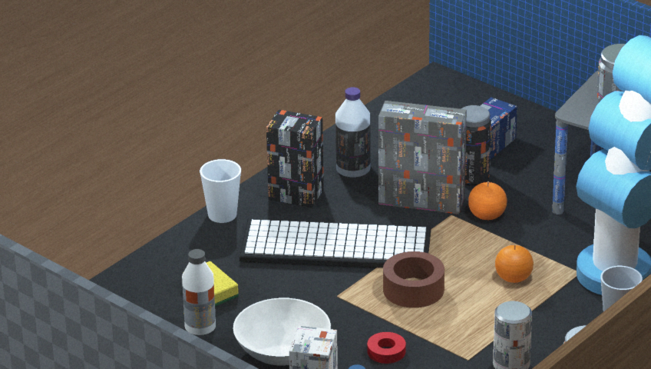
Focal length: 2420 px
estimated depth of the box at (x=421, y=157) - 4.69m
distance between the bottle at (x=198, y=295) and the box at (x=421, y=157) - 0.58m
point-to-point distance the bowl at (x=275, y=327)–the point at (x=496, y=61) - 0.98m
